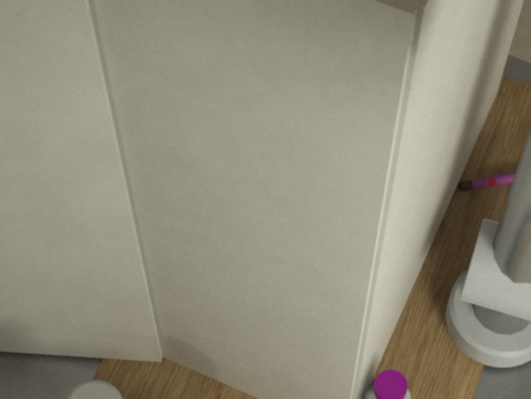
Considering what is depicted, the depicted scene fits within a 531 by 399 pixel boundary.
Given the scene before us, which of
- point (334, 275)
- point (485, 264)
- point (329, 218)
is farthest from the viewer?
point (485, 264)

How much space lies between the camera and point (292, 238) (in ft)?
2.786

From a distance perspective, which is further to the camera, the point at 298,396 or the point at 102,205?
the point at 298,396

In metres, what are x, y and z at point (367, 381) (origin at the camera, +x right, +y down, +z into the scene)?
(0.097, 0.175, 1.128)

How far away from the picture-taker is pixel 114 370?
118.6 centimetres

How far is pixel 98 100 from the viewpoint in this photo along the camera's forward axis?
78.8 centimetres

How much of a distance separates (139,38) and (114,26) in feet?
0.056

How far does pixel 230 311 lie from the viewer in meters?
1.015

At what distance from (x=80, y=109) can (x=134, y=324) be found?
359 millimetres

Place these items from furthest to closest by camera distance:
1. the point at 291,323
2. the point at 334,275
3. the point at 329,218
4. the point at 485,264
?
the point at 485,264 → the point at 291,323 → the point at 334,275 → the point at 329,218

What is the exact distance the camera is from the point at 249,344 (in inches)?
41.72

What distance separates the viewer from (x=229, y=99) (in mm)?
730

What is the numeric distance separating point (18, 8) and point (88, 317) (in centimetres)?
45.6

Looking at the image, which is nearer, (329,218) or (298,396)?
(329,218)

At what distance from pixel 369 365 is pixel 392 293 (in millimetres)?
94

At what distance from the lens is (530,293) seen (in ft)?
3.527

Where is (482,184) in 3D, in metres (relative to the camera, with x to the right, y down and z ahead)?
(0.236, -0.017, 1.281)

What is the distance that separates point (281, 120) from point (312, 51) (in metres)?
0.082

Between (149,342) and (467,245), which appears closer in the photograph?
(149,342)

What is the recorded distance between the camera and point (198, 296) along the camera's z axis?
1.018m

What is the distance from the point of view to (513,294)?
3.542ft

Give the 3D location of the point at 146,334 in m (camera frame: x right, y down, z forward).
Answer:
(-0.114, 0.129, 1.128)

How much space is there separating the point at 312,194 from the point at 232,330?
0.298 metres
